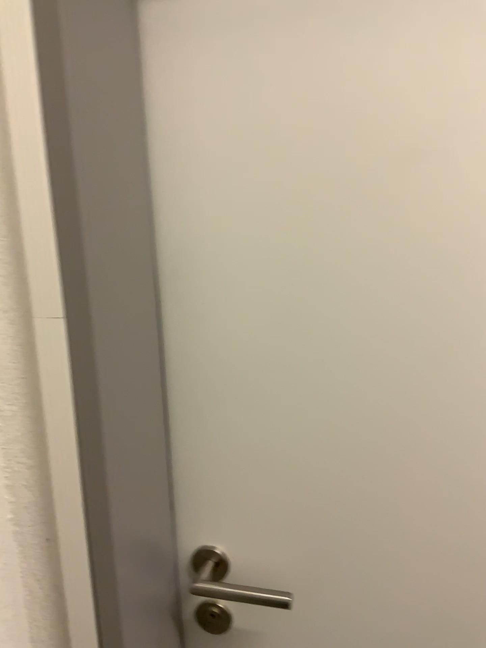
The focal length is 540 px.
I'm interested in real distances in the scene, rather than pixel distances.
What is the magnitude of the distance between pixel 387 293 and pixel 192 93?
1.05 feet

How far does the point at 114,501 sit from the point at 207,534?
201 mm

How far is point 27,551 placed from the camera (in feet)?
2.11

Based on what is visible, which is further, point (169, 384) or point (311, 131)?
point (169, 384)

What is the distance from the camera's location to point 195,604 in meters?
0.78

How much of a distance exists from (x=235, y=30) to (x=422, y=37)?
0.20 m

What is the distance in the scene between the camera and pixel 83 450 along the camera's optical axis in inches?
22.6

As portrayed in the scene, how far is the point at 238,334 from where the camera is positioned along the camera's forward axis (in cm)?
67

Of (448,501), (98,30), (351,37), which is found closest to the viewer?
(98,30)

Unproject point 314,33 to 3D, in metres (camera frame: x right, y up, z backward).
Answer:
(0.08, 0.30, -0.58)

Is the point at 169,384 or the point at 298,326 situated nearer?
the point at 298,326

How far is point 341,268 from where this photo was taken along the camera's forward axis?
623mm

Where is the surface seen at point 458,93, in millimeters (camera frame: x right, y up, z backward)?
(221, 228, -553)

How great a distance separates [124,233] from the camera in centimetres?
61

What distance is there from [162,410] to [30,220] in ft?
1.00

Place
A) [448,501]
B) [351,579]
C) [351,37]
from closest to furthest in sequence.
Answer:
[351,37]
[448,501]
[351,579]

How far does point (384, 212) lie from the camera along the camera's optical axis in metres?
0.60

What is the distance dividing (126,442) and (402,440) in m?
0.33

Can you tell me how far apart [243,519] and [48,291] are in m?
0.40

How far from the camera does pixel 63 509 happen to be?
598 mm

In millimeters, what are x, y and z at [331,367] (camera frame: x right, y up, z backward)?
(107, -60, -649)

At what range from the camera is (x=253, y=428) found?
0.69 m
